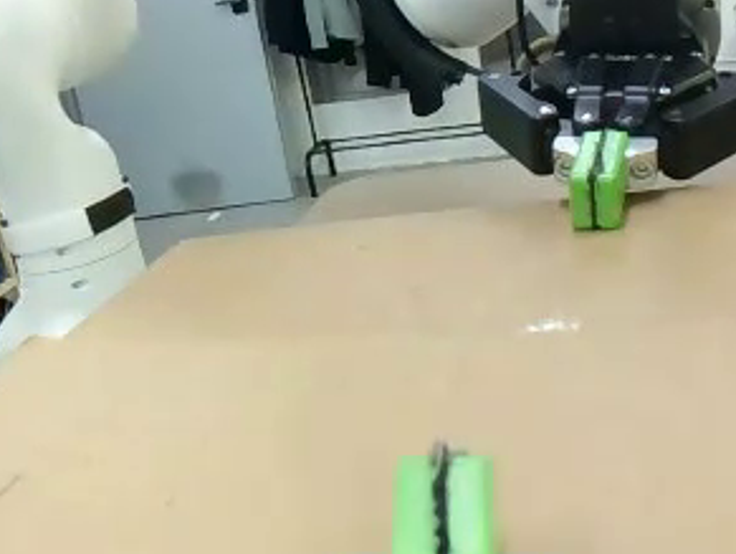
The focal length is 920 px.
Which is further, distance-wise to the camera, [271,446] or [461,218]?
[461,218]

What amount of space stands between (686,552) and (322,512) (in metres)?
0.070

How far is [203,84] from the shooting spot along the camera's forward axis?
13.032 ft

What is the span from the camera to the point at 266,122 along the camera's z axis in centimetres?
398.7

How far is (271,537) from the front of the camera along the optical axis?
0.543 ft

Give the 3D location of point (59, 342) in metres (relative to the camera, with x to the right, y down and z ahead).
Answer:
(-0.107, 0.023, 0.301)

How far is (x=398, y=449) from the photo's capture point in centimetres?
18.8

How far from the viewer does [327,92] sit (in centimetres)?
421.2

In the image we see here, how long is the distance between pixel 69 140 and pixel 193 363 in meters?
0.486

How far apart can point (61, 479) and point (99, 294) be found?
55.4 cm

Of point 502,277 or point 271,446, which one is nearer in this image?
point 271,446

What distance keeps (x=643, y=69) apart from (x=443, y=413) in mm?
218

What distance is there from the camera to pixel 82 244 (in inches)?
28.04

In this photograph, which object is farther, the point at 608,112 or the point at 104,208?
the point at 104,208

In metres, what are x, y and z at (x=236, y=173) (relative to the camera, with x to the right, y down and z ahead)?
(-0.610, -0.478, 4.129)

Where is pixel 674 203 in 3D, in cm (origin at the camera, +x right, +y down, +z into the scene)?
(11.7, -2.8, 33.2)

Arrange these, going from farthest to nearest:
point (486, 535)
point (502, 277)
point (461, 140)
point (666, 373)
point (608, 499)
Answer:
point (461, 140)
point (502, 277)
point (666, 373)
point (608, 499)
point (486, 535)

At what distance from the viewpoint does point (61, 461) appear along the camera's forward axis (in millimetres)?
210

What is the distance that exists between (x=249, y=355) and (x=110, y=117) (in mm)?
4176

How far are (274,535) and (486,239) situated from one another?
0.185 m

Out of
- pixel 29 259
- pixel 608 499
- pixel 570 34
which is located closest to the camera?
pixel 608 499

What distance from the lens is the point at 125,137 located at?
4.195m

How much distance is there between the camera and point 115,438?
0.217 meters
